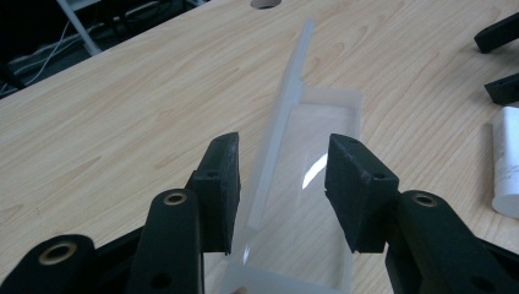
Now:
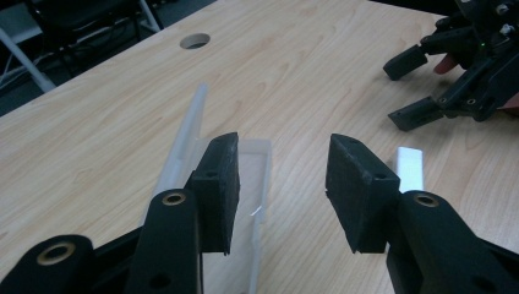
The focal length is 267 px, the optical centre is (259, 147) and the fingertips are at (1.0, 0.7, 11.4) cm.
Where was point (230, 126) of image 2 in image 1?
[309, 81]
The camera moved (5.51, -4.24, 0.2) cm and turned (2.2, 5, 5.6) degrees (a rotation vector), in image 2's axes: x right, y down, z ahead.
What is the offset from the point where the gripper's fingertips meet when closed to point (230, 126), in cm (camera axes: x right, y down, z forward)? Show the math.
In image 1: (309, 81)
Lens distortion: small
Without the rotation = (309, 81) rotated by (-2.2, -5, -5.6) degrees = (279, 89)
Disparity in x = 279 − 230 = 49 px
Pixels from centre = 279 − 259 = 20 px
Depth = (focal length × move right − pixels from centre × move ahead) / disparity = (267 × 5.51 − 20 × 0.2) / 49 = (1471.17 − 4) / 49 = 1467.17 / 49 = 29.9 cm
Right of the camera = (x − centre x) × depth / focal length = (230 − 259) × 29.9 / 267 = -3.2 cm
Down from the camera = (y − centre y) × depth / focal length = (126 − 147) × 29.9 / 267 = -2.4 cm
From the fingertips = (right, down, depth) − fingertips = (-3.2, -2.4, 29.9) − (1.0, 0.7, 11.4) = (-4.2, -3.1, 18.5) cm
Between the fingers? no
